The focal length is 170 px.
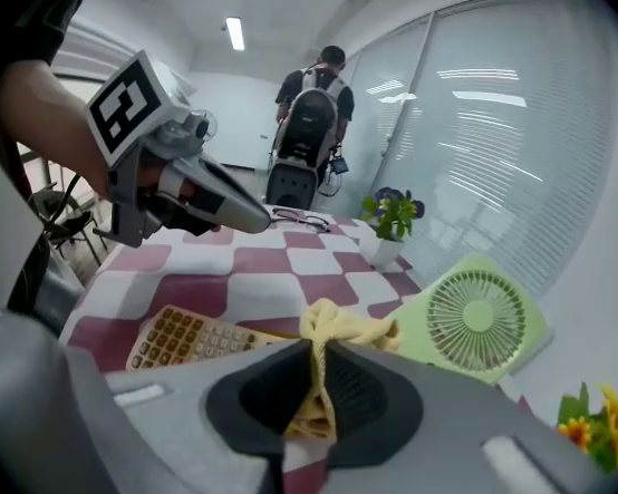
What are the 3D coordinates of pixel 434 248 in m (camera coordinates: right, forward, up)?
(0.581, 0.666, 0.001)

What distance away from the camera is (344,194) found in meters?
1.49

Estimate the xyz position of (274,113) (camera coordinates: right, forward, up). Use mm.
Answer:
(-864, 3533, 3287)

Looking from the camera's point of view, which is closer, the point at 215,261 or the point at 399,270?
the point at 215,261

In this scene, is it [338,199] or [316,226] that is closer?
[316,226]

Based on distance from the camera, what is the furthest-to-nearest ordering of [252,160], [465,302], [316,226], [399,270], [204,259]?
1. [252,160]
2. [316,226]
3. [399,270]
4. [204,259]
5. [465,302]

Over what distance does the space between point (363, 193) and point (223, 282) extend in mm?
1228

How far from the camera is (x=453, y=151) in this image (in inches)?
22.52

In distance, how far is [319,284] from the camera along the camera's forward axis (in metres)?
0.24

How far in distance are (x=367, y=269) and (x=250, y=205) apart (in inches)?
9.56

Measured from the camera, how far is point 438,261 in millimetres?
639

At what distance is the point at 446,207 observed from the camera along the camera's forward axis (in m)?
0.62

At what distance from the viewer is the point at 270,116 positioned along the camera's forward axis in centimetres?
353.1

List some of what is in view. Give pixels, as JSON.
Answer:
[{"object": "yellow cloth", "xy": [345, 328]}]

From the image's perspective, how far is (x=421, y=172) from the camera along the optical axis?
75.4 centimetres

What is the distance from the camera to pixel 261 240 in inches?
11.75

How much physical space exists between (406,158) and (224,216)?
1.08m

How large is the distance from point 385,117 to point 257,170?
143.46 inches
